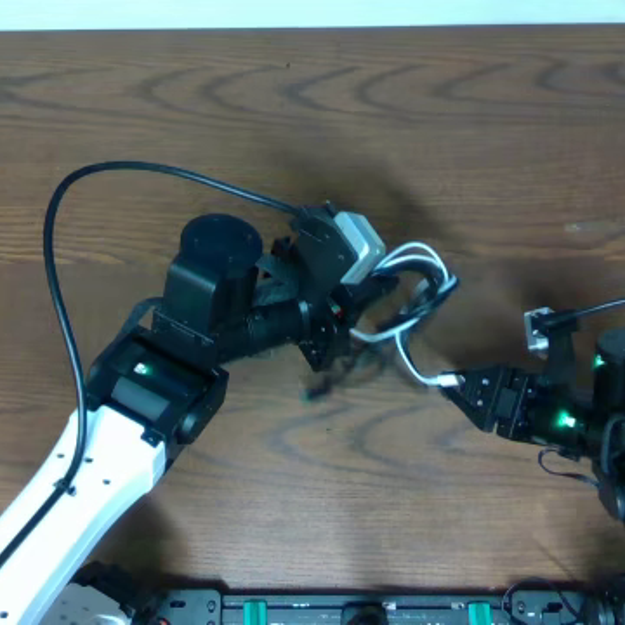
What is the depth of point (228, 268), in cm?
51.9
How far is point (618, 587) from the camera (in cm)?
69.8
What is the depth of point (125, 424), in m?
0.512
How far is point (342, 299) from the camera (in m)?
0.615
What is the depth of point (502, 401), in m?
0.736
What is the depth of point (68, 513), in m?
0.473
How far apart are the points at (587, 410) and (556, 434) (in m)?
0.035
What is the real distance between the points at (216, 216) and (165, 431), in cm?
15.1
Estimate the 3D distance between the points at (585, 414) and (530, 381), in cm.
5.6
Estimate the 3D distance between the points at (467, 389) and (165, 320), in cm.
39.8
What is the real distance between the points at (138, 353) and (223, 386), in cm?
6.4
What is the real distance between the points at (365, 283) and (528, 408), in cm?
21.6
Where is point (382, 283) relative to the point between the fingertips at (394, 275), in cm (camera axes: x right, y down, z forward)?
-1.3, 0.8, -2.6
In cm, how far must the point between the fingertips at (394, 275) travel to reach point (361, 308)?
4.3
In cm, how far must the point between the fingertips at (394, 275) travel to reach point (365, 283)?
5.8
